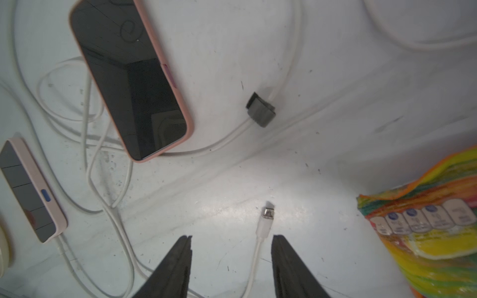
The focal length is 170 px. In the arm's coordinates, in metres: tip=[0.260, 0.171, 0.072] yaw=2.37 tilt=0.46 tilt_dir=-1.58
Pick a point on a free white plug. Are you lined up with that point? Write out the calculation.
Free white plug: at (266, 222)
Where the gripper would land: (253, 201)
Offset right in the image ≈ 0.011 m
Offset up in the image ≈ -0.014 m
Image right, in the arm's axes = (cos(yaw), sin(yaw)) = (cos(2.37), sin(2.37)) = (-0.717, 0.697)
Image up, in the arm's axes = (-sin(yaw), cos(yaw)) = (-0.697, -0.717)
Move = offset right × image right + offset up × image up = 0.011 × (-0.717, 0.697) + (-0.014) × (-0.697, -0.717) = (0.002, 0.018) m
Goal = tip + move = (0.260, 0.171) + (0.002, 0.018) = (0.262, 0.189) m
Distance to move = √(0.002² + 0.018²) = 0.018 m
Lined up (within 0.02 m)? 0.018 < 0.02, so yes
